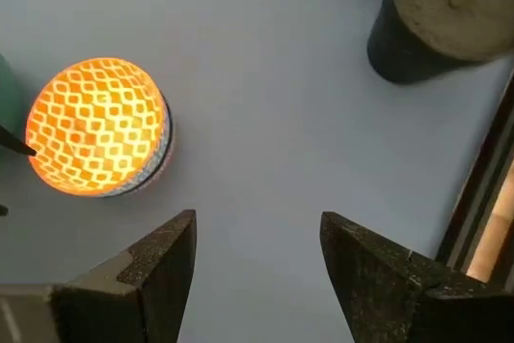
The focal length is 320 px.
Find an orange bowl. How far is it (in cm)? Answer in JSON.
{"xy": [108, 96], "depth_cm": 27.7}
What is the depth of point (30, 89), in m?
0.333
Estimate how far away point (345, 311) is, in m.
0.089
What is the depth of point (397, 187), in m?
0.315
